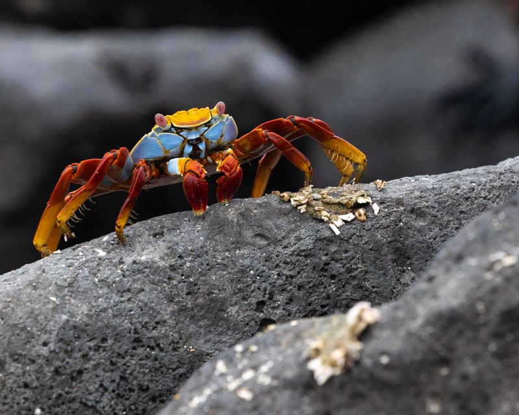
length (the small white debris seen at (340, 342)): 4 centimetres
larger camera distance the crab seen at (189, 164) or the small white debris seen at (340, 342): the crab
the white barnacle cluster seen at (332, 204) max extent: 6 centimetres
